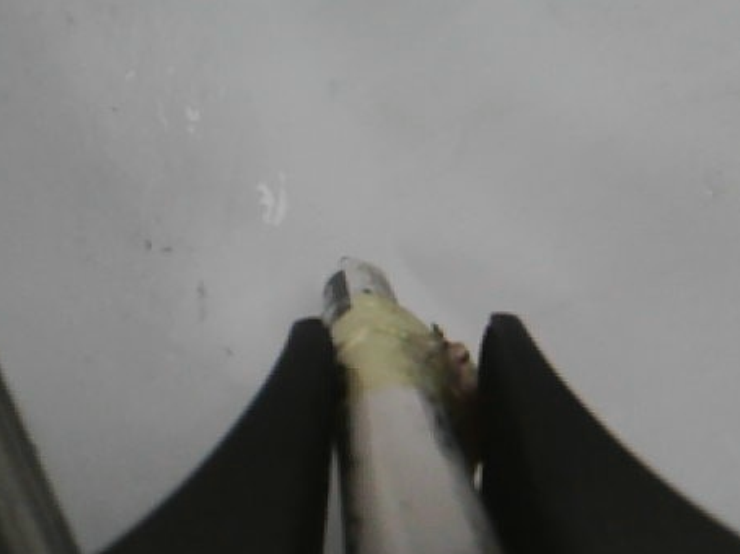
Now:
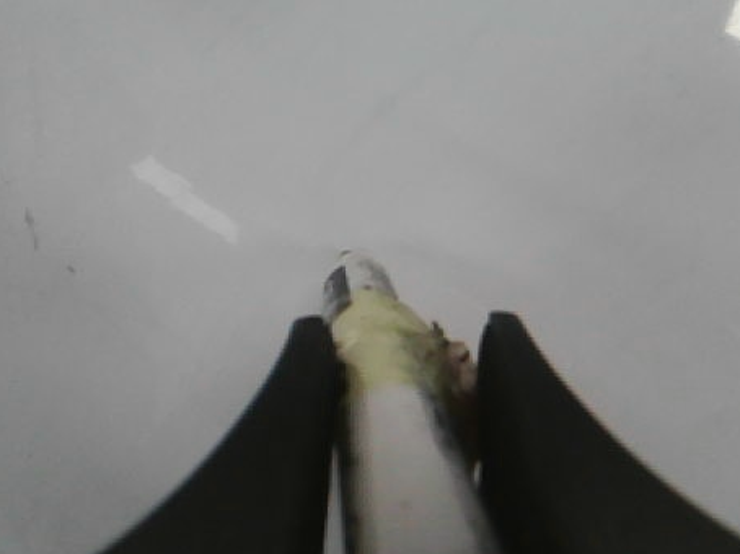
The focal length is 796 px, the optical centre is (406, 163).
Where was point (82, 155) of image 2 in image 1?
[263, 248]
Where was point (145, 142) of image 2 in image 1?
[322, 255]
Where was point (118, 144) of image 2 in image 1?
[297, 248]
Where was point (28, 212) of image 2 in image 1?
[202, 284]
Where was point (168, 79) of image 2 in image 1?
[357, 203]
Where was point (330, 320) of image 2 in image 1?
on the gripper
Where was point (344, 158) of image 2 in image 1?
hidden
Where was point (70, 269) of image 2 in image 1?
[226, 350]
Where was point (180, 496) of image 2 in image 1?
on the gripper
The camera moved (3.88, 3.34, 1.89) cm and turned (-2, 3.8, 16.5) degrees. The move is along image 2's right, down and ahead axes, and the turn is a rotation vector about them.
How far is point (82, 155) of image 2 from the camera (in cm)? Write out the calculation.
In image 1: (263, 248)
Lens distortion: small
Without the rotation = (263, 248) rotated by (2, -3.8, -16.5) degrees = (236, 266)
Disparity in x = 236 - 82 = 154 px
Pixels from centre = 236 - 406 = -170 px
Depth = (focal length * move right - pixels from centre * move ahead) / disparity = (796 * 3.88 - (-170) * 1.89) / 154 = (3088.48 - (-321.3)) / 154 = 3409.78 / 154 = 22.1 cm
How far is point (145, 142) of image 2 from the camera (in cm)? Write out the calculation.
In image 1: (322, 255)
Lens distortion: small
Without the rotation = (322, 255) rotated by (2, -3.8, -16.5) degrees = (295, 256)
Disparity in x = 295 - 145 = 150 px
Pixels from centre = 295 - 406 = -111 px
Depth = (focal length * move right - pixels from centre * move ahead) / disparity = (796 * 3.88 - (-111) * 1.89) / 150 = (3088.48 - (-209.79)) / 150 = 3298.27 / 150 = 22.0 cm
